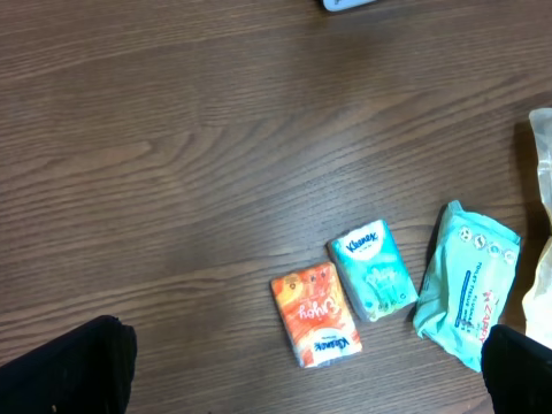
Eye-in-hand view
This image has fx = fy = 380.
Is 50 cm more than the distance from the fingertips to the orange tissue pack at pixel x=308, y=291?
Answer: Yes
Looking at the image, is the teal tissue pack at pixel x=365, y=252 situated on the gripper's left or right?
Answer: Right
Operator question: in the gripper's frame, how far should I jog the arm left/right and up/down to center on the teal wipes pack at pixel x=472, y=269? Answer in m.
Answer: 0.140 m right; 0.113 m down
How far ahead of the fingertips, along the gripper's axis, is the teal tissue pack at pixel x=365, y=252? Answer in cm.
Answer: 18.5 cm
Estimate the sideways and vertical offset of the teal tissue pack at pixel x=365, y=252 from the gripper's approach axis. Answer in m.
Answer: 0.047 m right; 0.093 m down
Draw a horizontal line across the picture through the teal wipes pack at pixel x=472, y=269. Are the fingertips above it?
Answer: No
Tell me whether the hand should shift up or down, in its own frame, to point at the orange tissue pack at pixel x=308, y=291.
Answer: Down
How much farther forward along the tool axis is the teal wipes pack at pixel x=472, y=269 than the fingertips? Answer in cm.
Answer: 19.0 cm
